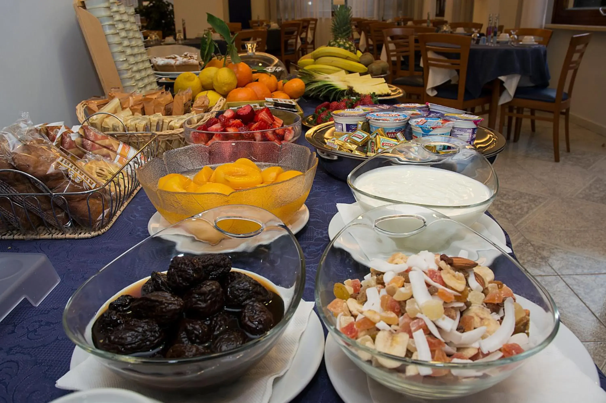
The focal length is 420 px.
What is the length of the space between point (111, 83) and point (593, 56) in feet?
13.4

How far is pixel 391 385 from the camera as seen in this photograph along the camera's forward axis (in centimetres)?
40

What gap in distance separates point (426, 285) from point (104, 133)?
2.79 ft

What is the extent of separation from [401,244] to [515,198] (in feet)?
7.38

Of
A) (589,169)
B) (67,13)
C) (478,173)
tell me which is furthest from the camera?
(589,169)

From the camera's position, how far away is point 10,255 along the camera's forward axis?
25.2 inches

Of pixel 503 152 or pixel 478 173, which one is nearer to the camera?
pixel 478 173

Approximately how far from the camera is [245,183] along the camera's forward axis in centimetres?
74

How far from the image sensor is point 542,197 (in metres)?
2.54

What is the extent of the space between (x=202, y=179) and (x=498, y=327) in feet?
1.81

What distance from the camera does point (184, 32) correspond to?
553 centimetres

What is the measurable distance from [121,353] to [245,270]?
21 cm

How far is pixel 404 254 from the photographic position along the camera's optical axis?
1.80ft

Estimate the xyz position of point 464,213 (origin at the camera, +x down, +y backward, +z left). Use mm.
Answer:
(19, -648, -250)

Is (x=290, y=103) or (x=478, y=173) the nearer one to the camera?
(x=478, y=173)

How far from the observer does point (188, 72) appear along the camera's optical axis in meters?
1.67

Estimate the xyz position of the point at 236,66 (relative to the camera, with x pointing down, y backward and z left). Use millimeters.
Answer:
(-562, -1749, 279)

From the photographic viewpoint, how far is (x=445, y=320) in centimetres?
40

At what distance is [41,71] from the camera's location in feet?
5.08

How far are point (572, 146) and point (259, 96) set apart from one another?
117 inches

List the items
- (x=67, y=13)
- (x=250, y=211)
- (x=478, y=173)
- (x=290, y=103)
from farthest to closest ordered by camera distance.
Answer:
(x=67, y=13) → (x=290, y=103) → (x=478, y=173) → (x=250, y=211)

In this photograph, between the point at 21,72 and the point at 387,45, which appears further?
the point at 387,45

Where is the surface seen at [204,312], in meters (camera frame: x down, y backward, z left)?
(0.12, -0.45, 0.11)
